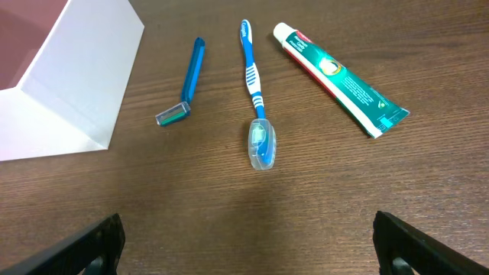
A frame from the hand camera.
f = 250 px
Moving straight along its axis, the tool tip reaches the level of the white cap after 193 mm.
The toothpaste tube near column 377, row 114 appears at a camera distance of 191 mm.
The lateral and vertical move bringing the gripper in line with the white cap is 39 mm right and 65 mm up.
Seen from the wrist camera, the toothpaste tube sits off the gripper axis vertically, at 8 mm up.
